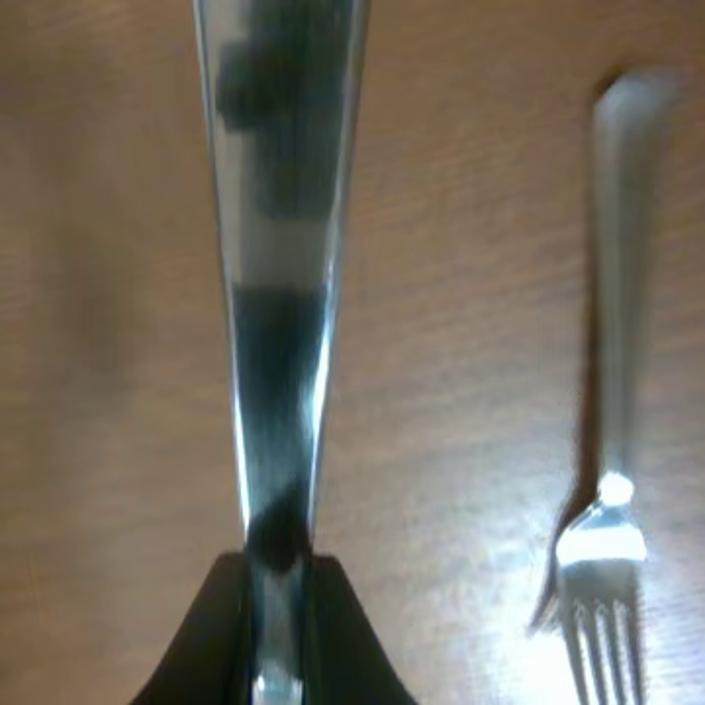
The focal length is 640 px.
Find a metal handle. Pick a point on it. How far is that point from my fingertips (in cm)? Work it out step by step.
Where the fingertips would meet: at (271, 583), depth: about 9.5 cm
Metal handle: at (637, 100), depth: about 17.3 cm
Ahead = object depth - fingertip depth = 17.3 - 9.5 = 7.8 cm
Right of the fingertips: about 10.0 cm
Down from the fingertips: about -10.3 cm
Distance = sqrt(ahead^2 + right^2 + down^2) = sqrt(7.8^2 + 10.0^2 + (-10.3)^2) = 16.3 cm
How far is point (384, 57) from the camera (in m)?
0.17
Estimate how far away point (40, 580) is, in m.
0.21
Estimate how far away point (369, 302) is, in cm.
18.8
